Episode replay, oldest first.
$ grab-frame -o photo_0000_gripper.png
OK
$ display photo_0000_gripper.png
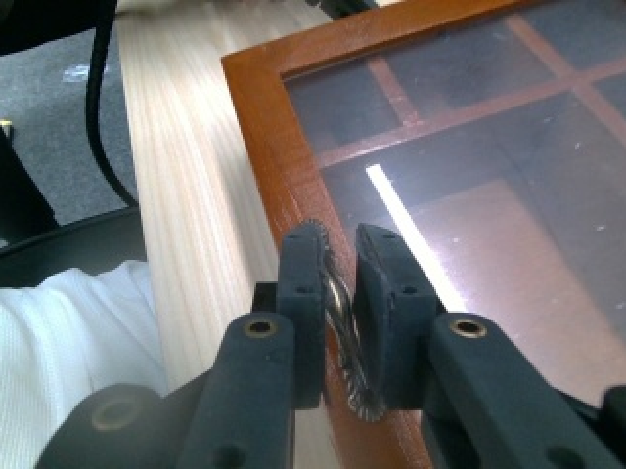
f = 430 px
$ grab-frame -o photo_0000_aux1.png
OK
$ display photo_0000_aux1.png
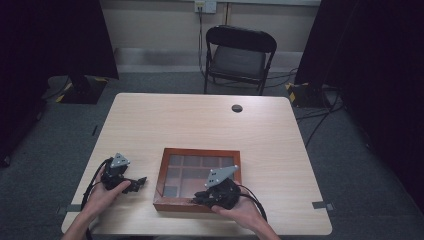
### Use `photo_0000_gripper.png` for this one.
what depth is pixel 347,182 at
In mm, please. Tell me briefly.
Maybe 167 mm.

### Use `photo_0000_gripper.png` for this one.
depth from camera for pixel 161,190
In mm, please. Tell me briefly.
Pixel 161,190 sits about 232 mm away.

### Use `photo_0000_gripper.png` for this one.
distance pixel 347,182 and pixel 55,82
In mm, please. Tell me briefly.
Estimated: 1523 mm.

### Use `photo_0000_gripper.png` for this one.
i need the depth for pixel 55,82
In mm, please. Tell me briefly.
1343 mm from the camera.

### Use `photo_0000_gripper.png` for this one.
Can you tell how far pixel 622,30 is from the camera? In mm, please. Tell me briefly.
Approximately 189 mm.

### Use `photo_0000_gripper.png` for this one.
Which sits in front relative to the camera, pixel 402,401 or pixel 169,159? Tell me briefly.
Pixel 402,401, I think.

